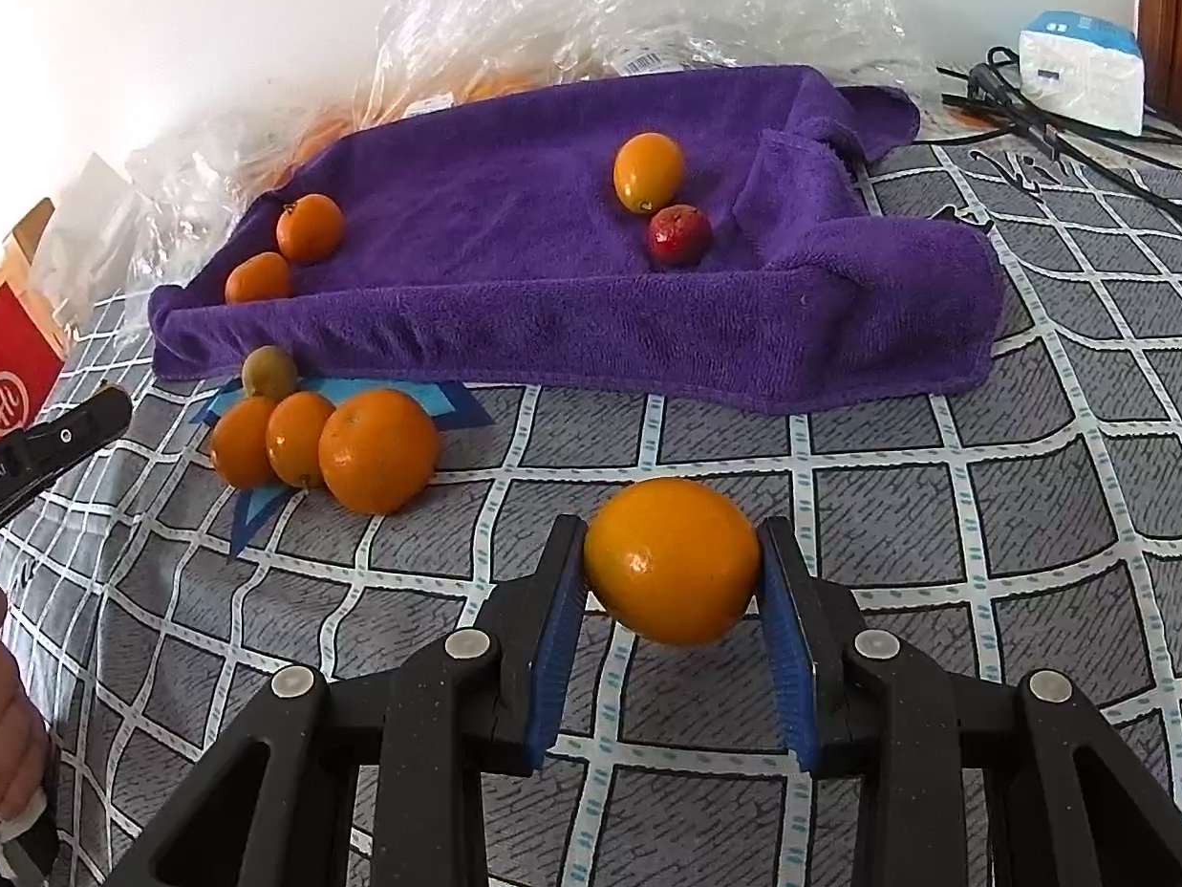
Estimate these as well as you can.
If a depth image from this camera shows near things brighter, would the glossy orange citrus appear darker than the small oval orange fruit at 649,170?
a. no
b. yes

a. no

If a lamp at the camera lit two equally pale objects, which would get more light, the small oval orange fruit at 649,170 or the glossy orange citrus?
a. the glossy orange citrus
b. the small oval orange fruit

a. the glossy orange citrus

